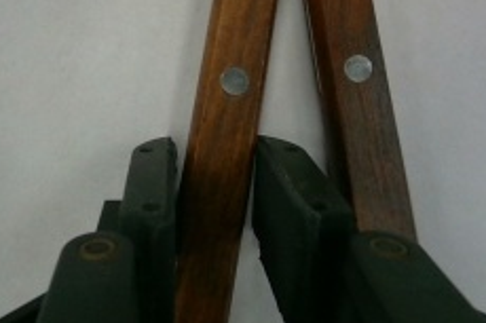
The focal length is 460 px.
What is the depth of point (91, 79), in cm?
10.9
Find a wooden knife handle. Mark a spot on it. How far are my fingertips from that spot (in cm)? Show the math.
Where the fingertips would meet: at (216, 174), depth: about 11.4 cm
Wooden knife handle: at (216, 180), depth: about 9.0 cm
Ahead = object depth - fingertip depth = 9.0 - 11.4 = -2.4 cm
Right of the fingertips: about -0.2 cm
Down from the fingertips: about 0.0 cm
Straight-line distance = sqrt(ahead^2 + right^2 + down^2) = sqrt((-2.4)^2 + (-0.2)^2 + 0.0^2) = 2.4 cm
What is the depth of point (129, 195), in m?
0.076
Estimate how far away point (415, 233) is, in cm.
8.6
